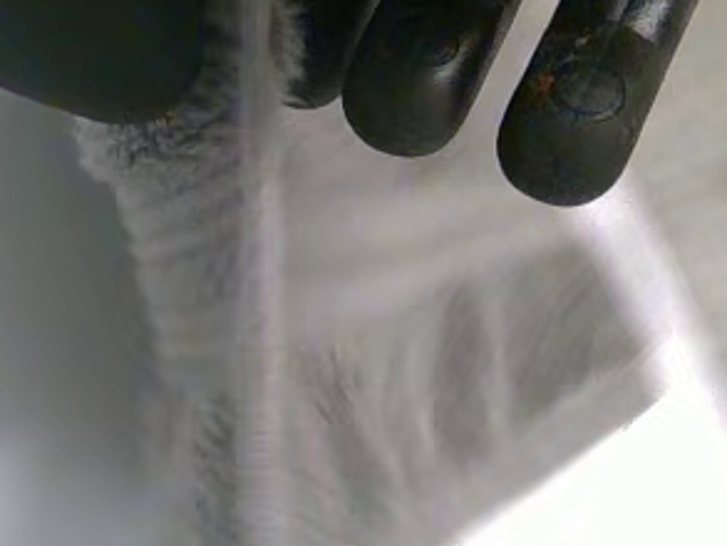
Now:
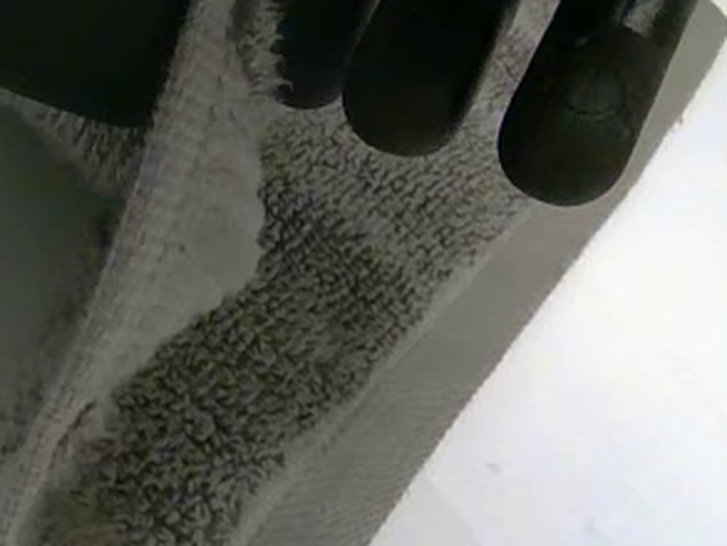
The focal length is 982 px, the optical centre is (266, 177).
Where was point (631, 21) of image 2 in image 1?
on the gripper
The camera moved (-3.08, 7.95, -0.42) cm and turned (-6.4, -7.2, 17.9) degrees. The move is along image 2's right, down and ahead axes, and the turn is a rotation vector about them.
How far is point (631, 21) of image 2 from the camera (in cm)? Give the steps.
Same point in image 1: it moves with the camera, so can't triangulate
Depth ≈ 11.2 cm
